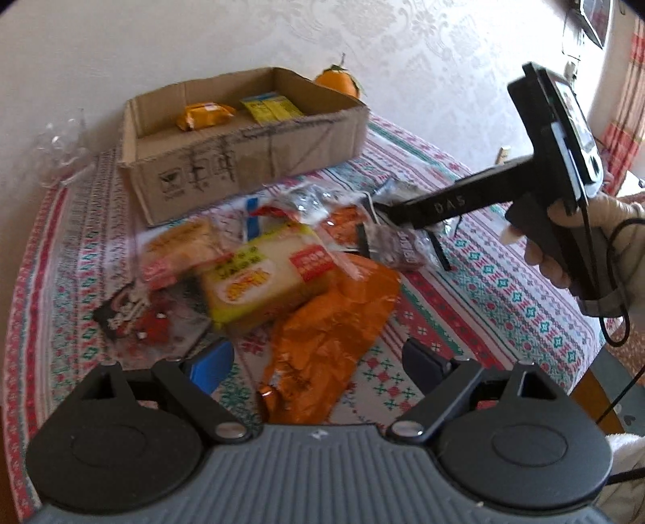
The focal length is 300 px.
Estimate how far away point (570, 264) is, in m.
0.157
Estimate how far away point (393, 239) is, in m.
0.245
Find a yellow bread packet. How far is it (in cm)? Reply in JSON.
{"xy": [202, 115], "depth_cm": 35.5}
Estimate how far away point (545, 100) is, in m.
0.108
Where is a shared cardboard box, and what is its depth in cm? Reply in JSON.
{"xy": [175, 171], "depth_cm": 22.1}
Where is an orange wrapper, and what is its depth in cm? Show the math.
Pixel: (319, 344)
Opposite edges: (286, 318), (357, 362)
Span in the image = √((357 − 286)² + (362 − 318)²) = 84 px
True span ≈ 4.8 cm
Distance from the camera = focal length × true span ÷ span in the image = 300 × 4.8 ÷ 84 = 17.1 cm
